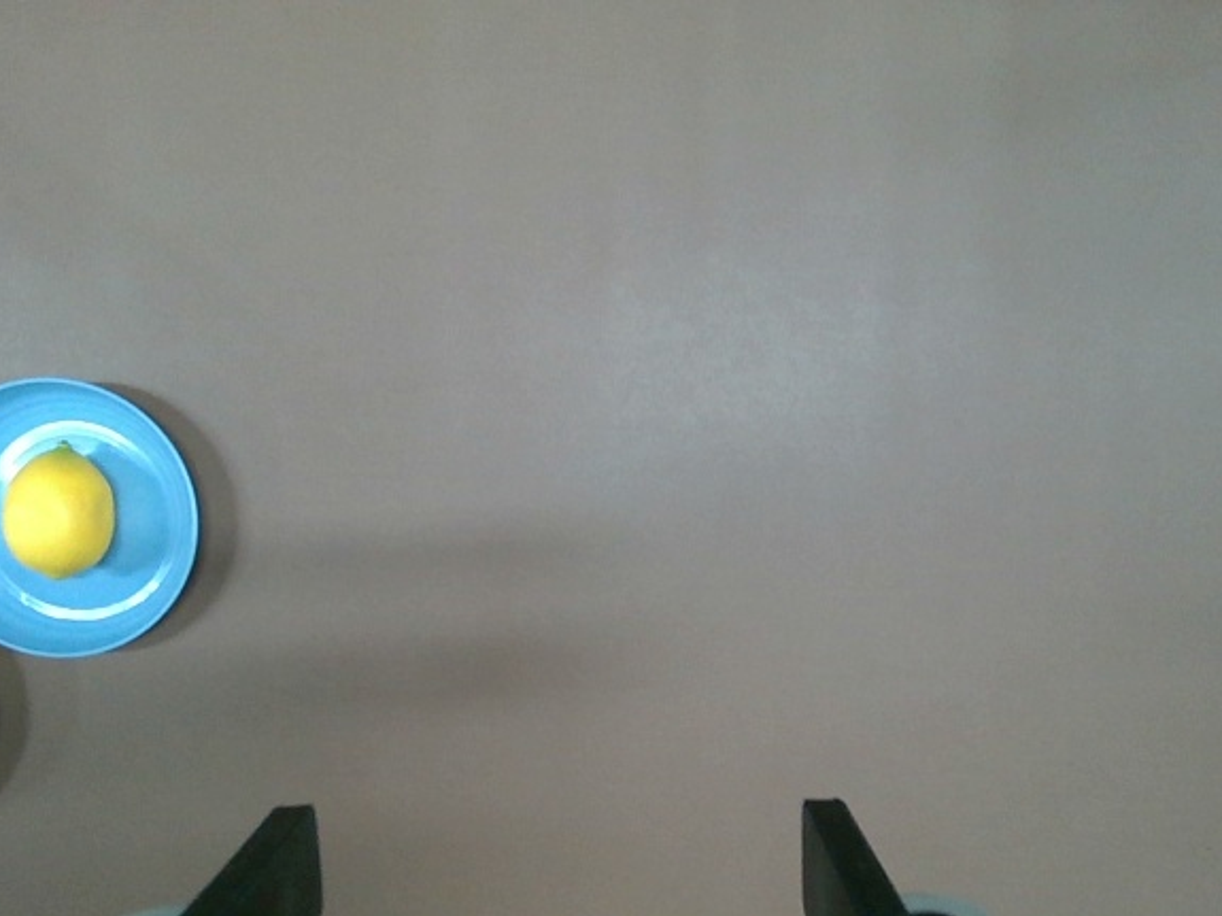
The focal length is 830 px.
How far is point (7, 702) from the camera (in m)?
0.612
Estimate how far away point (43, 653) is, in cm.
58.2
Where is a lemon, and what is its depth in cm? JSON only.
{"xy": [56, 509], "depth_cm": 53.6}
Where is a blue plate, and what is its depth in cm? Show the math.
Pixel: (94, 611)
Endpoints: (64, 381), (64, 655)
Apparent size = 655 - 381 = 274 px
Actual size ~ 19.6 cm
Depth = focal length * actual size / apparent size = 830 * 19.6 / 274 = 59.4 cm
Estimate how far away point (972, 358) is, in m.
0.602
